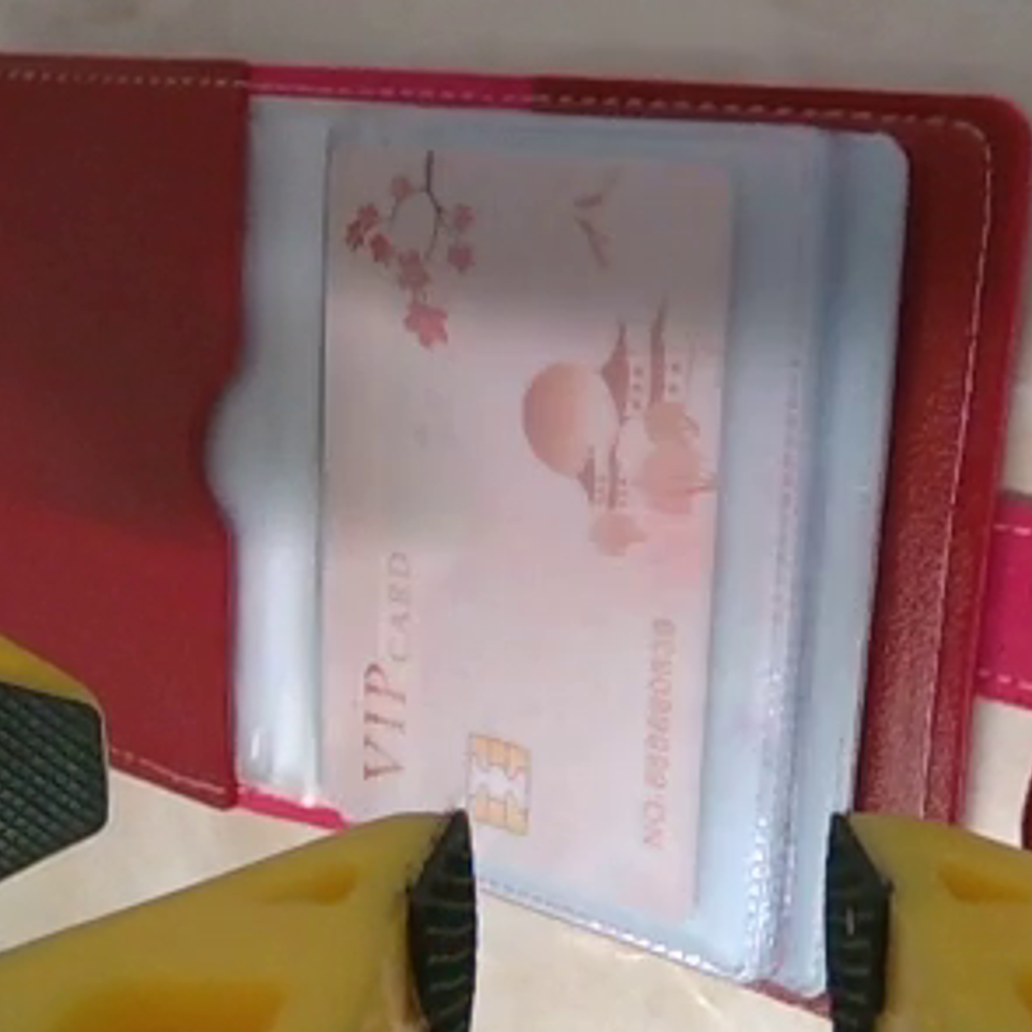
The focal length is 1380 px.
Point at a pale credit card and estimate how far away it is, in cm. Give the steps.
Pixel: (522, 302)
Edges: (494, 878), (532, 154)
Span in the image = √((532 − 494)² + (878 − 154)²) = 725 px
Real span ≈ 8.9 cm
Depth = focal length × real span ÷ span in the image = 1380 × 8.9 ÷ 725 = 16.9 cm
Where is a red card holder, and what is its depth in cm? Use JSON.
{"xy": [89, 173], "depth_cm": 19.9}
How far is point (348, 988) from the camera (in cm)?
6.8
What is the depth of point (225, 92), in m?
0.186
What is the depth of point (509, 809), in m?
0.168
